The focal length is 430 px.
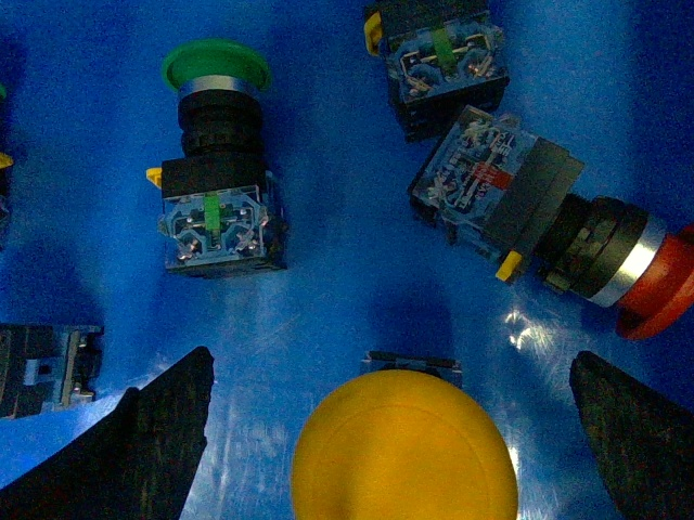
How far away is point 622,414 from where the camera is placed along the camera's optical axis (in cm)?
8.2

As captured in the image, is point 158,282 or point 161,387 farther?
point 158,282

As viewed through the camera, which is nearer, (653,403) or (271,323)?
(653,403)

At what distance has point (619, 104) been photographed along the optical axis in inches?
6.06

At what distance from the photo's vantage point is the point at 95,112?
0.615 feet

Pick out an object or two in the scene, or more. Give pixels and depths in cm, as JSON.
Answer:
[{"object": "red button", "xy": [664, 283], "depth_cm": 10.9}, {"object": "green-capped pushbutton", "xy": [217, 70], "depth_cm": 14.6}, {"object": "yellow button", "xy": [403, 454], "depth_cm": 7.1}]

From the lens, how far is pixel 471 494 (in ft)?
0.22

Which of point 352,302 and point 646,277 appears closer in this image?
point 646,277

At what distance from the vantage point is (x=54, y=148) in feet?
0.61

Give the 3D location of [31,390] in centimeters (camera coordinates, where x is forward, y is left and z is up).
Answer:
(13.9, 10.2, -4.1)

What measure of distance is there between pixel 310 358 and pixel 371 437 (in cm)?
8.4

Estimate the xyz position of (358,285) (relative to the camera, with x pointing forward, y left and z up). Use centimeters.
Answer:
(15.6, -0.4, -0.7)

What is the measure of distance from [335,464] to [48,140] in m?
0.20

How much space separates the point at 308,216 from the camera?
16.3cm

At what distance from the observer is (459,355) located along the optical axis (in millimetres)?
146

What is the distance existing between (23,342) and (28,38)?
0.15 meters

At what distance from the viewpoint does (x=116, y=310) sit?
169 millimetres

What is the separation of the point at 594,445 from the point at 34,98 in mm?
247
